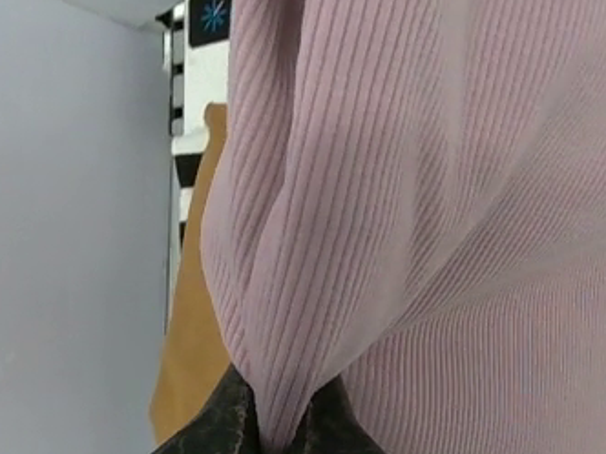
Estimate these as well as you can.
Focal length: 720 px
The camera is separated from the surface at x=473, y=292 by 16.8 centimeters.
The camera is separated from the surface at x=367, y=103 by 11.3 centimeters.
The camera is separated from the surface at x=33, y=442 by 41.3 centimeters.
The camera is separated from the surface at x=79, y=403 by 44.1 centimeters.
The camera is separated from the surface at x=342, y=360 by 12.0 centimeters.
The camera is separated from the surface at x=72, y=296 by 44.5 centimeters.
